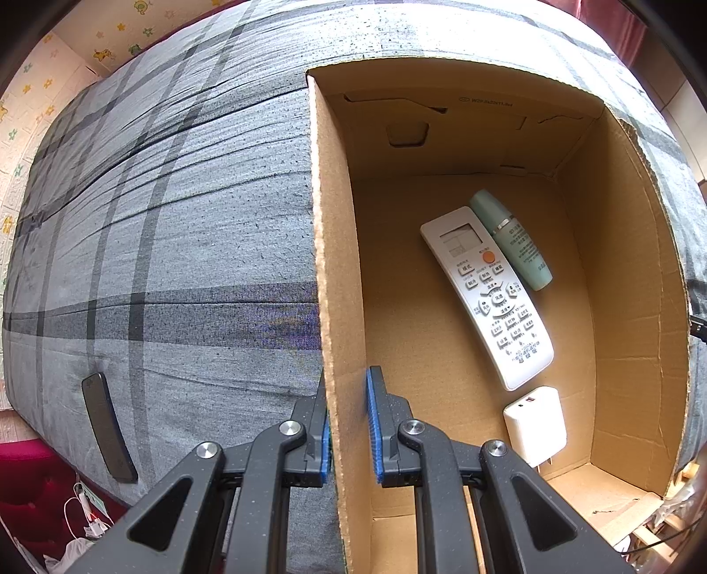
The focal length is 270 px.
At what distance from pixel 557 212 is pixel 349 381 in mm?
243

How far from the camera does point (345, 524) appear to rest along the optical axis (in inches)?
2.96

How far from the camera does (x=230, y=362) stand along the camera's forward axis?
8.42 inches

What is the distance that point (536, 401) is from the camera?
0.498ft

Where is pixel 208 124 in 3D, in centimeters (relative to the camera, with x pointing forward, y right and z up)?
(27.3, -19.1, 24.5)

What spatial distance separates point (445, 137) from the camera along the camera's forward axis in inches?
6.47

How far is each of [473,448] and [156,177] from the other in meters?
0.423

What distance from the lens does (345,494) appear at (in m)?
0.077

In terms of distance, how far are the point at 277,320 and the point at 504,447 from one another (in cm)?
18.4

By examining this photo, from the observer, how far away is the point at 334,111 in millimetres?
137

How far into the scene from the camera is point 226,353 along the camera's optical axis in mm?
216

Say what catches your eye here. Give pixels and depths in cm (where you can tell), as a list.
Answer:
- white remote (486, 296): 16.9 cm
- pale green tube (513, 240): 16.9 cm
- cardboard box (329, 265): 9.5 cm
- dark phone (108, 435)
- white charger (536, 426): 14.4 cm
- bed (177, 220): 25.0 cm

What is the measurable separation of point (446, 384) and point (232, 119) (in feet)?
1.239

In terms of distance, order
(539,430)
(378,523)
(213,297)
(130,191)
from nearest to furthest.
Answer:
(539,430) → (378,523) → (213,297) → (130,191)

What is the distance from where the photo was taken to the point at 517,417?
0.150 metres

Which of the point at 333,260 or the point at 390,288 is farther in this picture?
the point at 390,288

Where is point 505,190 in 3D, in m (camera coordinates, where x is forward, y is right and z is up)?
(0.197, 0.139, 0.102)

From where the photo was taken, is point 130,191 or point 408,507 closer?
point 408,507
